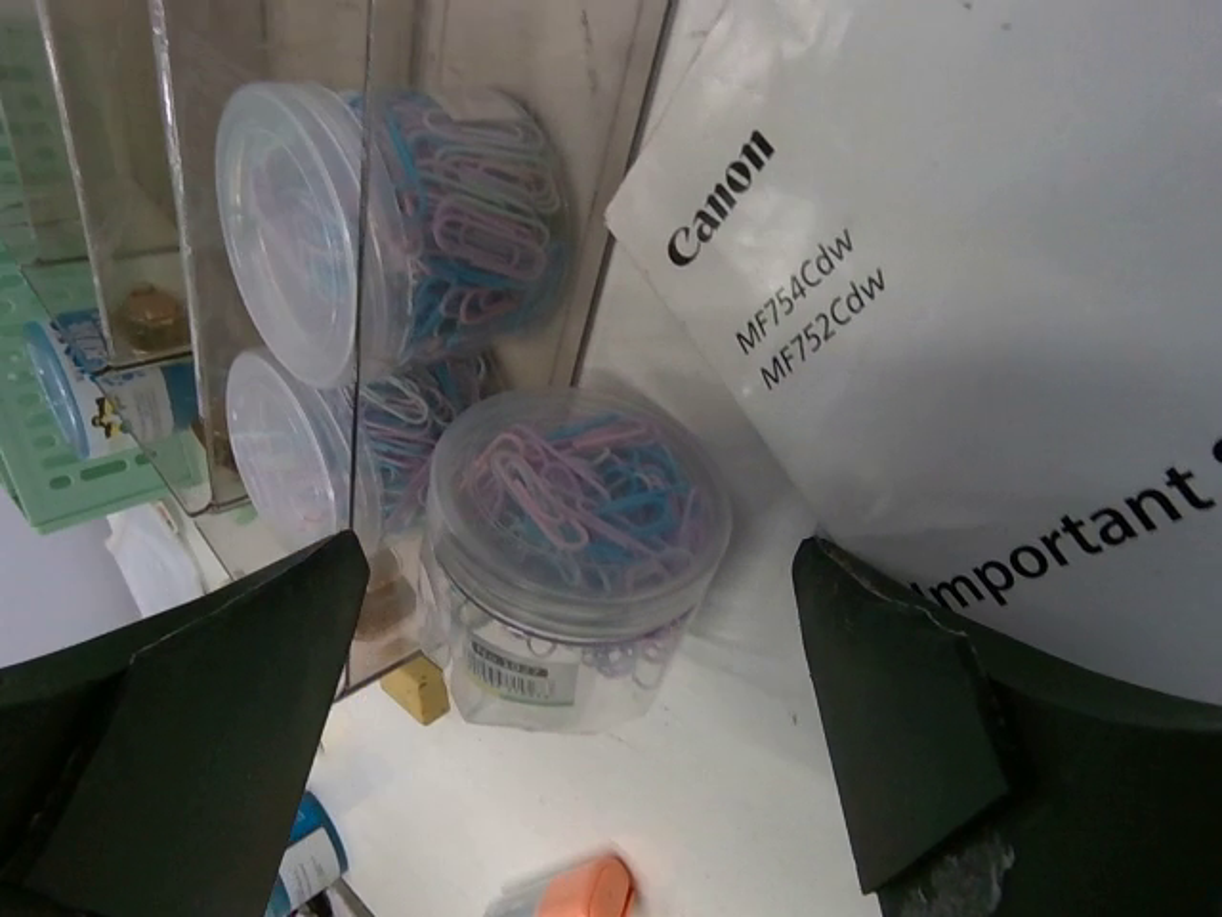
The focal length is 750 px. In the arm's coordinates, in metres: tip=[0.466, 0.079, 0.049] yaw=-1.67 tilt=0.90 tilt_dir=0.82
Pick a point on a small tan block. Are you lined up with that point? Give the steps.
Small tan block: at (417, 686)
Where the gripper would land, going straight down: (580, 552)
Offset right in the image ≈ -0.121 m
Offset up in the image ≈ -0.117 m
Image right, in the arm's axes = (cos(yaw), sin(yaw)) = (cos(-1.67), sin(-1.67)) = (-0.099, -0.995)
Image up, in the arm's axes = (-sin(yaw), cos(yaw)) = (0.995, -0.099)
Move = offset right × image right + offset up × image up = -0.121 × (-0.099, -0.995) + (-0.117) × (0.995, -0.099) = (-0.104, 0.132) m
Target = tip + move = (0.466, 0.079) + (-0.104, 0.132) = (0.362, 0.211) m
Length of the move = √((-0.104)² + 0.132²) = 0.168 m
Lined up (within 0.02 m)? 0.168 ≥ 0.02, so no
